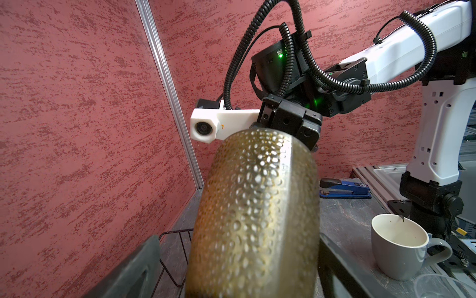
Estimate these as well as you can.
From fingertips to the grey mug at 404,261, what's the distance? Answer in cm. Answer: 41
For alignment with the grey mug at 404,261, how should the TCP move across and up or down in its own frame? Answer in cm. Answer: right: 32; down: 23
